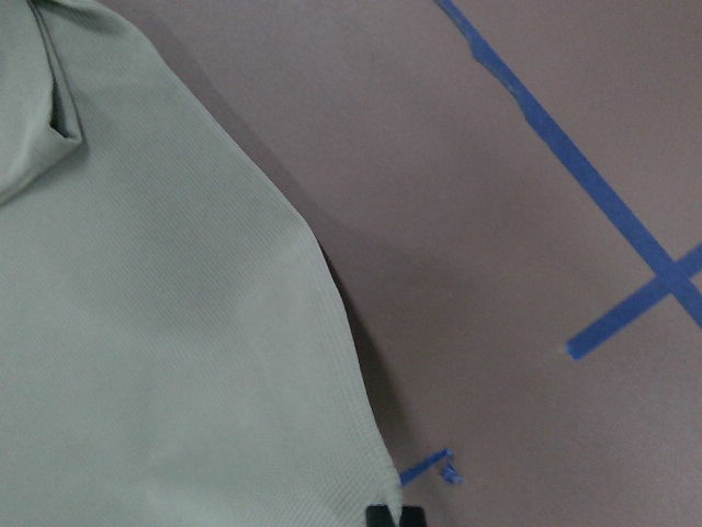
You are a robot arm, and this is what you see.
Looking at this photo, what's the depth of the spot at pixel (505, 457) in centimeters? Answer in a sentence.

Looking through the camera, the spot at pixel (505, 457) is about 25.0 cm away.

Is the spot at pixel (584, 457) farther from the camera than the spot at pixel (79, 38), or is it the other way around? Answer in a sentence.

Of the pair the spot at pixel (584, 457) and the spot at pixel (79, 38), the one farther out is the spot at pixel (79, 38).

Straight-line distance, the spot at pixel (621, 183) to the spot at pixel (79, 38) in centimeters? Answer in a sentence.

The spot at pixel (79, 38) lies at a distance from the spot at pixel (621, 183) of about 30.7 cm.

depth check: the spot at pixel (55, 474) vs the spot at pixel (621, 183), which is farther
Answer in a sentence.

Comparing how far the spot at pixel (55, 474) and the spot at pixel (621, 183) are from the camera, the farther is the spot at pixel (55, 474).

